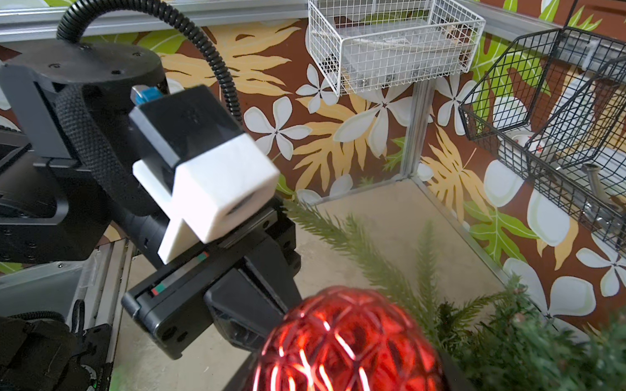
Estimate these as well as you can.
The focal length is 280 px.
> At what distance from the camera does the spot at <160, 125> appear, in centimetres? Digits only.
9.7
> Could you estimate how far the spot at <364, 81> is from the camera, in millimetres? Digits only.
452
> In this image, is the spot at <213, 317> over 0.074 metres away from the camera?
yes
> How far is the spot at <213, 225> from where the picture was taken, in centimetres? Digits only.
10.3
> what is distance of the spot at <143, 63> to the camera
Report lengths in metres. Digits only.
0.169
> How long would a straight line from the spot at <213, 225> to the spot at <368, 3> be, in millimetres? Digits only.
551
